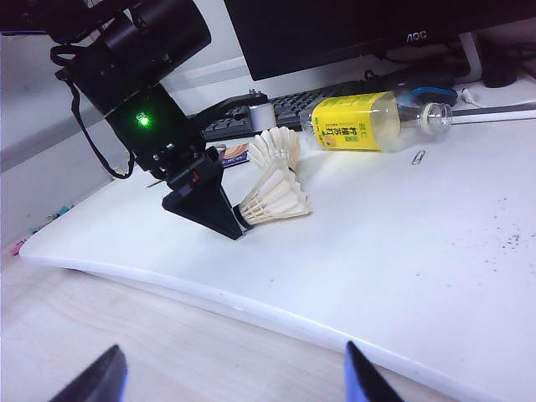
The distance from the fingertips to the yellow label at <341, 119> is 14.7 inches.
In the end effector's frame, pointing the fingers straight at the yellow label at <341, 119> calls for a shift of 3.1 inches to the right and 2.6 inches down.
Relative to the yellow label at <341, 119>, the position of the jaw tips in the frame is lower.
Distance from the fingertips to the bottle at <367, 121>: 14.0 inches.
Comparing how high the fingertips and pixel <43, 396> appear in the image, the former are higher.
